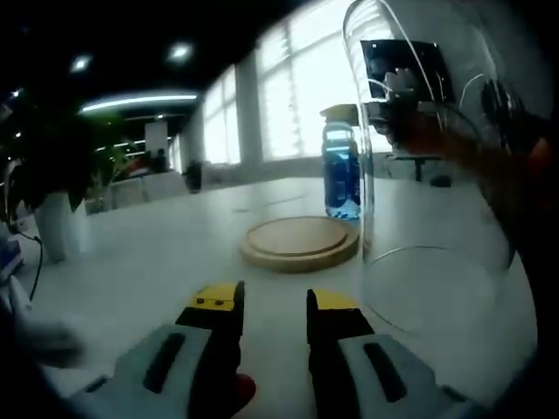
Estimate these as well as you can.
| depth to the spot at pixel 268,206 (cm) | 57.3 |
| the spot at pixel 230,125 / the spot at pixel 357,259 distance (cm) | 320.3 |
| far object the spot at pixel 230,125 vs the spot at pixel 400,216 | spot at pixel 230,125 |
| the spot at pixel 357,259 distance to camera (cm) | 21.1 |
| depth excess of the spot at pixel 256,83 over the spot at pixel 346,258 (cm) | 200.7 |
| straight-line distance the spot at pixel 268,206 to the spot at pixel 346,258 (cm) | 38.1 |
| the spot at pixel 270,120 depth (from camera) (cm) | 218.0 |
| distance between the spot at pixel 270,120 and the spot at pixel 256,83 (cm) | 66.5 |
